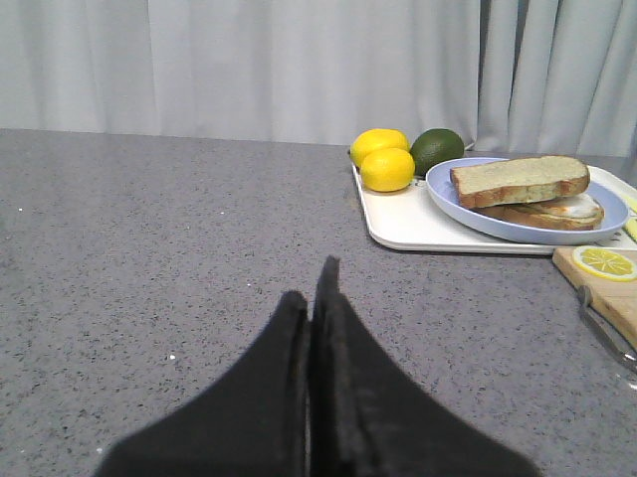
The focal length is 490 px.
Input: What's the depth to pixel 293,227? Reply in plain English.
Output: It's about 53.9 centimeters away.
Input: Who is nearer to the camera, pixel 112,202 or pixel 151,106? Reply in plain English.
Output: Pixel 112,202 is nearer the lens.
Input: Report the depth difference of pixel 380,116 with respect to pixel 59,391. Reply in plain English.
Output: Depth difference is 48.9 centimeters.
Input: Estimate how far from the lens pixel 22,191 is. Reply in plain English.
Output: Estimated at 58.7 centimeters.
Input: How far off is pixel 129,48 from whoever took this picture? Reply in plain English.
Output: Around 74.0 centimeters.
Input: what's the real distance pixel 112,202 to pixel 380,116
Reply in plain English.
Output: It's about 44.0 centimeters.
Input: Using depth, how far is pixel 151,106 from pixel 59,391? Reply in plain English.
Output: Somewhere around 55.4 centimeters.
